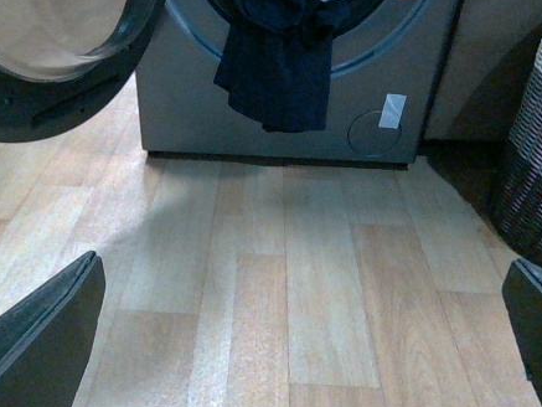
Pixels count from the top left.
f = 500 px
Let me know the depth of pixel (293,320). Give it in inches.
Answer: 31.5 in
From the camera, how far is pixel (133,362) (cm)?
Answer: 70.8 cm
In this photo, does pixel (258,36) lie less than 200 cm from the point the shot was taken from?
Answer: yes
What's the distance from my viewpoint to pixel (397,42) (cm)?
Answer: 98.2 cm
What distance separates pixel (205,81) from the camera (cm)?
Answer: 103.9 cm
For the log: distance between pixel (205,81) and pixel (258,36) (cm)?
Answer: 16.7 cm
